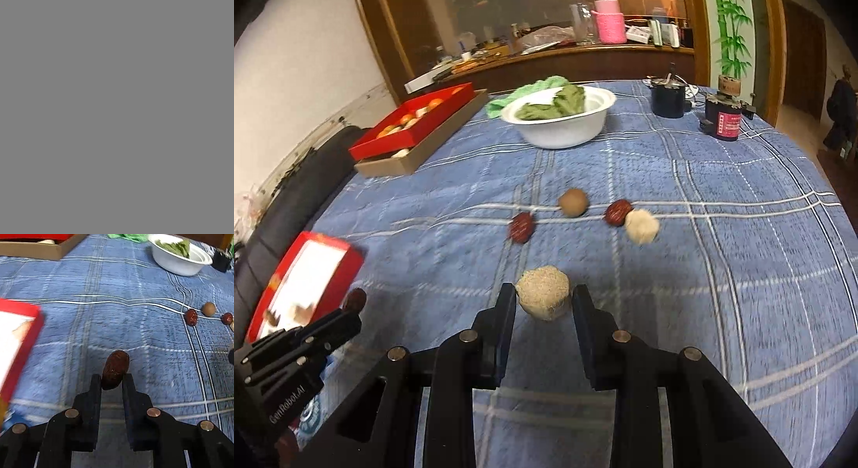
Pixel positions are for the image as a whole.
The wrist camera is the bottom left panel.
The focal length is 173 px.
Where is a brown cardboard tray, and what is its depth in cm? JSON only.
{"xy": [34, 251], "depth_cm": 31.9}
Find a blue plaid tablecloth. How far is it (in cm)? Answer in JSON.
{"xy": [106, 282], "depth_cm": 28.1}
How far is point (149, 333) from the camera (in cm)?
21.4
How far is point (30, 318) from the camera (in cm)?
20.6
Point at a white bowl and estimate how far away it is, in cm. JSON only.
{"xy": [176, 264], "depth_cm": 30.5}
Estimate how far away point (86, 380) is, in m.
0.169
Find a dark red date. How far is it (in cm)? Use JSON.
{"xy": [115, 368], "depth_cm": 12.1}
